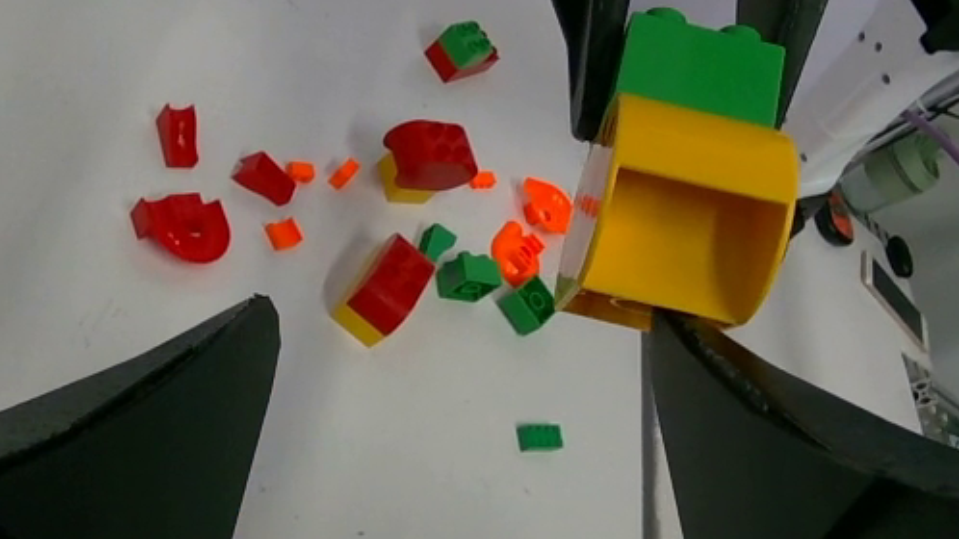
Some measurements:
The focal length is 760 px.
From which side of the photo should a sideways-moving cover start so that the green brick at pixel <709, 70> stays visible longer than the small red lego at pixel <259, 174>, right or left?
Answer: left
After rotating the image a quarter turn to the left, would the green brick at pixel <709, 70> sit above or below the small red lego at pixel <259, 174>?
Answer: above
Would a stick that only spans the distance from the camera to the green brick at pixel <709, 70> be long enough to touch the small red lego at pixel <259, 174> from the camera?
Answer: no
